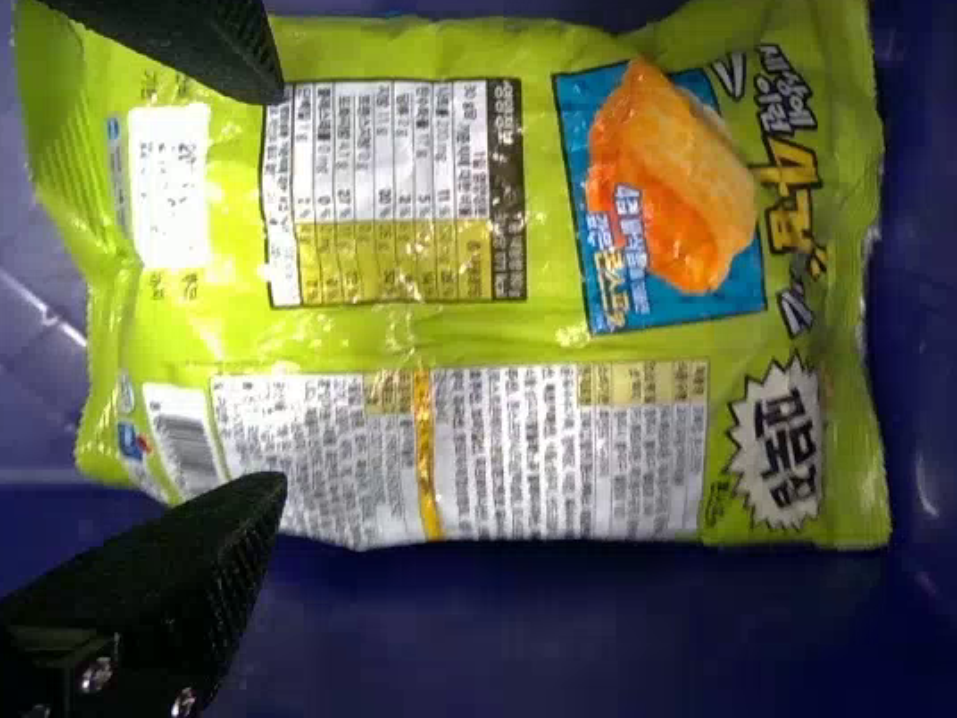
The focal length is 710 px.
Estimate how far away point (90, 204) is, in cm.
19.0
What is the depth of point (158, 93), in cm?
17.5
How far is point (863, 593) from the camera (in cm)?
19.6
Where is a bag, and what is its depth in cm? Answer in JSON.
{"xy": [525, 331], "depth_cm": 18.1}
